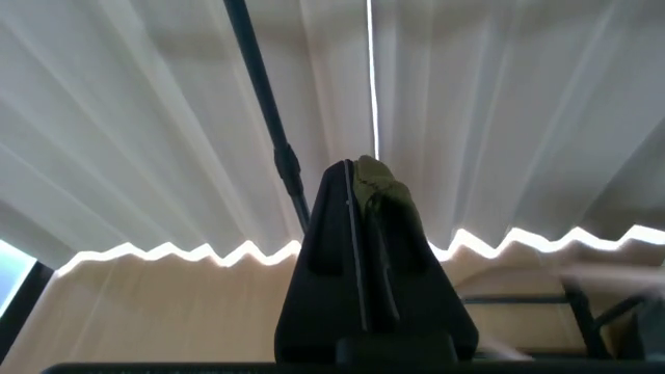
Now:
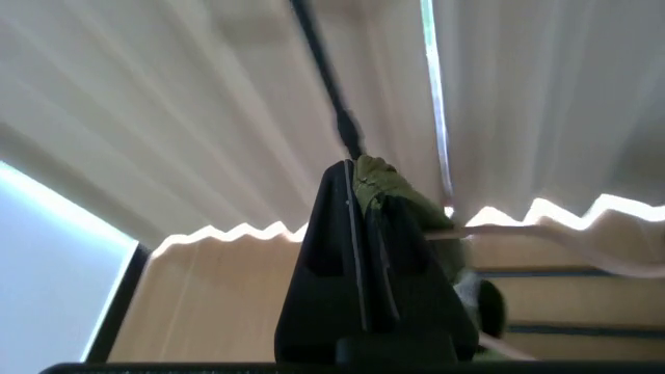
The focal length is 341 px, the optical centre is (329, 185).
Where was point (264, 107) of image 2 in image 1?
[199, 124]
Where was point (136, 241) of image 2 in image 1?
[34, 258]
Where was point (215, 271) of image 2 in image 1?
[132, 293]
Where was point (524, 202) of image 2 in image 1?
[447, 232]
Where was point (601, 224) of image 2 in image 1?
[506, 254]
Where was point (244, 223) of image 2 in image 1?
[169, 243]
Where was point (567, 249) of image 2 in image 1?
[482, 276]
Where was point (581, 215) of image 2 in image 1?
[495, 246]
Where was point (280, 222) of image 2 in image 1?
[207, 245]
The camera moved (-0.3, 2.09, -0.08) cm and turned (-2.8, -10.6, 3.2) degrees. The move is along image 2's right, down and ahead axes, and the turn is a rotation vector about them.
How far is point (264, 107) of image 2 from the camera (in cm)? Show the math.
Match in image 1: (199, 124)
Lens distortion: small
With the camera's turn undone = (199, 124) rotated by (2.8, 10.6, -3.2) degrees = (263, 116)
Disparity in y = 116 - 107 = 9 px, too small to triangulate
Depth by eye ≈ 79.9 cm
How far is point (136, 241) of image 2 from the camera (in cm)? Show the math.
Match in image 1: (34, 258)
Lens distortion: small
With the camera's turn undone = (34, 258) rotated by (2.8, 10.6, -3.2) degrees = (135, 245)
Disparity in y = 245 - 241 = 4 px, too small to triangulate
Depth by eye ≈ 153.4 cm
